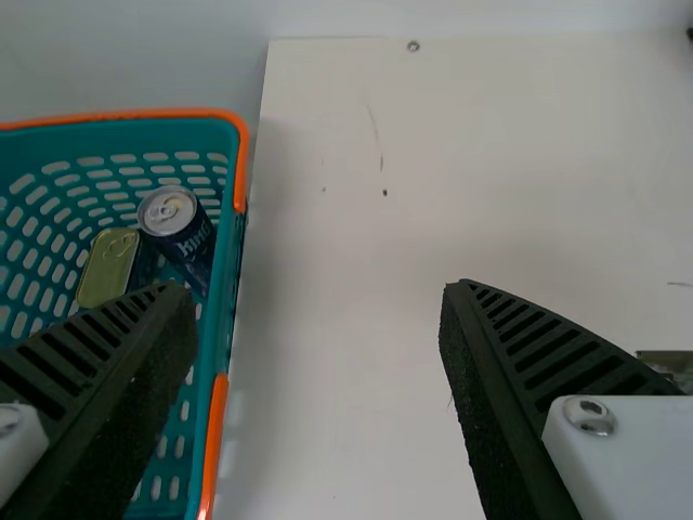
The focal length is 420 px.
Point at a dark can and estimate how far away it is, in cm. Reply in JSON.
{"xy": [178, 230], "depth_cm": 37.2}
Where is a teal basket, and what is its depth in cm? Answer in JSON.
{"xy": [225, 294], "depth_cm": 30.0}
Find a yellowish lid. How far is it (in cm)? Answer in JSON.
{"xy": [108, 264], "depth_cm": 48.2}
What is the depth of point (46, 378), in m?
0.077
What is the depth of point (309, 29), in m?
0.490
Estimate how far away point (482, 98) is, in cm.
44.9
